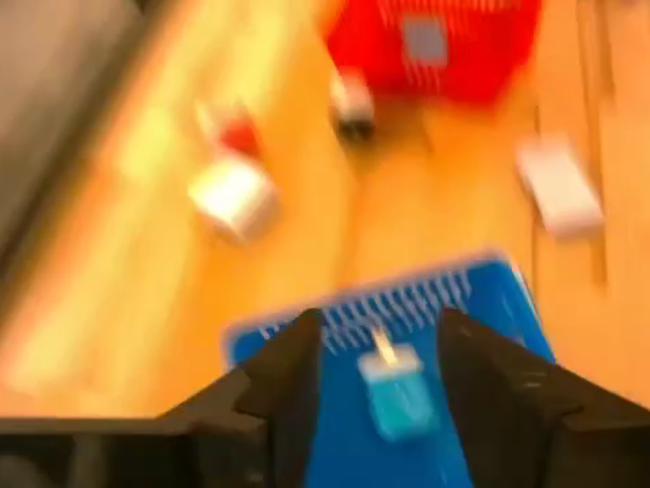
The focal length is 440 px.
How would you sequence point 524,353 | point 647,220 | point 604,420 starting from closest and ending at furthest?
1. point 604,420
2. point 524,353
3. point 647,220

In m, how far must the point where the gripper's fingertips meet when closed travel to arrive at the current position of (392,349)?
0.154

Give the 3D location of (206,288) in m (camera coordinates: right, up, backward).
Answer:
(-0.082, -0.031, -0.307)

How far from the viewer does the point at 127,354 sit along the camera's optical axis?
11.52 inches

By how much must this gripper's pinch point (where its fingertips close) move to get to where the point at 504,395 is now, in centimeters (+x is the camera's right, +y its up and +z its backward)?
(1.5, -0.5, 3.8)

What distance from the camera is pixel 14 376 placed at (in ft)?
0.971

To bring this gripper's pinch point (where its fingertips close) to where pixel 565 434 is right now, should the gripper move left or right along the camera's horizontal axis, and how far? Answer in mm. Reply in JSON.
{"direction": "right", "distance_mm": 17}

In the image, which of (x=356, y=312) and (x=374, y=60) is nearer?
(x=356, y=312)

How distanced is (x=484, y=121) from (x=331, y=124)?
12.1 centimetres

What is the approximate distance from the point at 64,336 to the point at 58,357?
14 millimetres

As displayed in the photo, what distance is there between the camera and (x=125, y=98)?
399 millimetres

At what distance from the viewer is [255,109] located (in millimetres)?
375

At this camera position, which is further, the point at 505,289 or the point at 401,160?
the point at 401,160

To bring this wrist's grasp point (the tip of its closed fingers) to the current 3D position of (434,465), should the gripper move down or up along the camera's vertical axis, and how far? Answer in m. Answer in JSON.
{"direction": "down", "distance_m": 0.102}

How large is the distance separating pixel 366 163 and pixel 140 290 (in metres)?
0.189

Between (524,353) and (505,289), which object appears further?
(505,289)

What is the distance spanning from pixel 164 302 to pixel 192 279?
2.4 centimetres

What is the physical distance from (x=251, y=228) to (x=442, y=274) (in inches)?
5.54

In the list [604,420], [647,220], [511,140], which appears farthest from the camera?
[511,140]

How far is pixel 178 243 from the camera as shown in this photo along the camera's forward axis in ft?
1.067

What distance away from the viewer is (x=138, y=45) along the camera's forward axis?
421mm

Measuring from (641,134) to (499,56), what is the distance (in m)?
0.122

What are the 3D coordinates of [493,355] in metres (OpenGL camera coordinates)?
(0.030, -0.020, -0.077)

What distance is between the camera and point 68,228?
343 millimetres

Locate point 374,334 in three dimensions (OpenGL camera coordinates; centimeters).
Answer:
(3.0, -5.4, -26.0)

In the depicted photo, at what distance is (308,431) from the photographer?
8.4cm

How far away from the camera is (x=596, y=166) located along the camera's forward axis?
0.310 m
